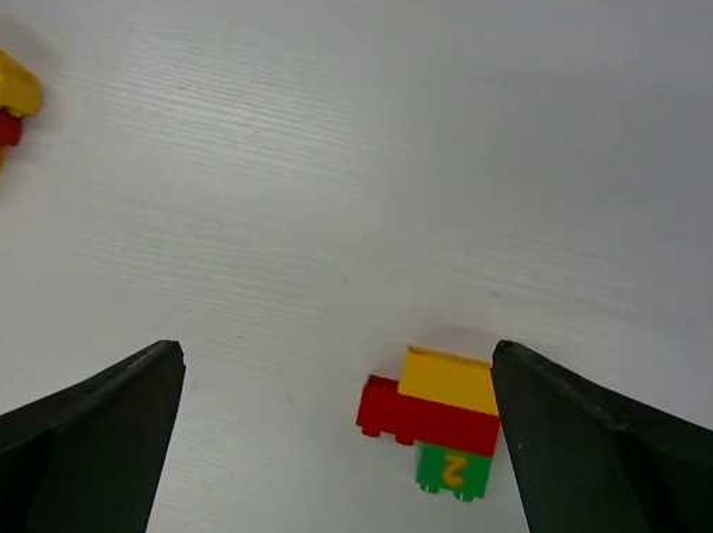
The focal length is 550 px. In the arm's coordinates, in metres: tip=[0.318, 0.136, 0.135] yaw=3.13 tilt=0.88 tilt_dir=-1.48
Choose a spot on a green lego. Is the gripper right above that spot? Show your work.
Green lego: pixel (453, 470)
Going straight down, the gripper lands at: (372, 322)
Gap right in the image ≈ 0.038 m
Gap up in the image ≈ -0.065 m
Image right, in the arm's axes = (cos(yaw), sin(yaw)) = (cos(3.13), sin(3.13)) = (-1.000, 0.012)
Image up, in the arm's axes = (-sin(yaw), cos(yaw)) = (-0.012, -1.000)
Move = gap right × image right + gap up × image up = 0.038 × (-1.000, 0.012) + (-0.065) × (-0.012, -1.000) = (-0.037, 0.065) m
Goal = tip + move = (0.318, 0.136) + (-0.037, 0.065) = (0.281, 0.201) m
Distance to move = √((-0.037)² + 0.065²) = 0.075 m
Lined up (within 0.02 m)? 0.075 ≥ 0.02, so no
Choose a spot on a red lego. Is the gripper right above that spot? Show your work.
Red lego: pixel (412, 418)
Going straight down, the gripper lands at: (372, 322)
Gap right in the image ≈ 0.019 m
Gap up in the image ≈ -0.042 m
Image right, in the arm's axes = (cos(yaw), sin(yaw)) = (cos(3.13), sin(3.13)) = (-1.000, 0.012)
Image up, in the arm's axes = (-sin(yaw), cos(yaw)) = (-0.012, -1.000)
Move = gap right × image right + gap up × image up = 0.019 × (-1.000, 0.012) + (-0.042) × (-0.012, -1.000) = (-0.018, 0.042) m
Goal = tip + move = (0.318, 0.136) + (-0.018, 0.042) = (0.300, 0.178) m
Distance to move = √((-0.018)² + 0.042²) = 0.046 m
Lined up (within 0.02 m)? 0.046 ≥ 0.02, so no
